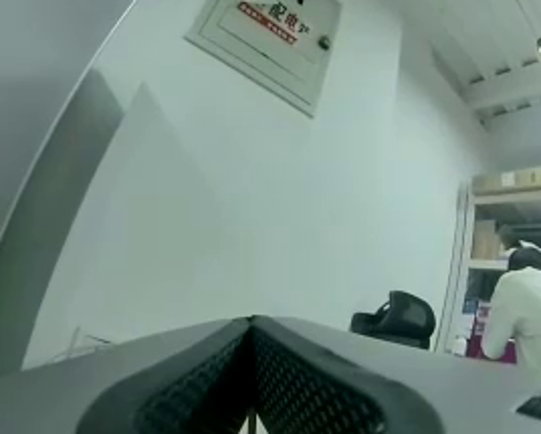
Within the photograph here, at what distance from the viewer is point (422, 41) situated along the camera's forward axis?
73.56 inches

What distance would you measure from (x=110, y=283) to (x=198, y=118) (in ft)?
1.516

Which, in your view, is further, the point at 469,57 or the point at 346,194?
the point at 469,57

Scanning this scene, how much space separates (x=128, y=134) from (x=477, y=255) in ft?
6.940

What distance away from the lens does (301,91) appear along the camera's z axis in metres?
0.934

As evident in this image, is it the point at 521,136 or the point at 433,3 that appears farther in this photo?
the point at 521,136

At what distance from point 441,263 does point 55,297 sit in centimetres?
199.4

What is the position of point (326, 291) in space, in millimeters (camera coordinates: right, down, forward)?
(179, 245, 992)

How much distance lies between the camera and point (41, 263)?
72.3 cm

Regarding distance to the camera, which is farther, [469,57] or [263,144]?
[469,57]

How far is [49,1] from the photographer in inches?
11.17

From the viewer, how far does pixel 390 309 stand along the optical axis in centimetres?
111.5

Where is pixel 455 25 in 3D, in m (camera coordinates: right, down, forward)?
(1.327, -1.290, 1.690)

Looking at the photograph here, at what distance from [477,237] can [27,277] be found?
2.328m

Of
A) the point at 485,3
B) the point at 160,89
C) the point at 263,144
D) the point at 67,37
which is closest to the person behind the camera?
the point at 67,37

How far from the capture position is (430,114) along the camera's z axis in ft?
6.016

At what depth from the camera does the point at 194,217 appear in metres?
0.753

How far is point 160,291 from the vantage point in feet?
2.331

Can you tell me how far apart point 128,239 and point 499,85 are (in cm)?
278.5

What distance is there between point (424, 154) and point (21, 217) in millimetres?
1983

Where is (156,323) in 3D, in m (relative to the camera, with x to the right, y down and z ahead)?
(-0.270, 0.264, 0.705)

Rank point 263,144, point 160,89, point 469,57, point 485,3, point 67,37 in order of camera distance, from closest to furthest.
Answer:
1. point 67,37
2. point 160,89
3. point 263,144
4. point 485,3
5. point 469,57

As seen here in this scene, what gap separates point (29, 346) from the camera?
550mm
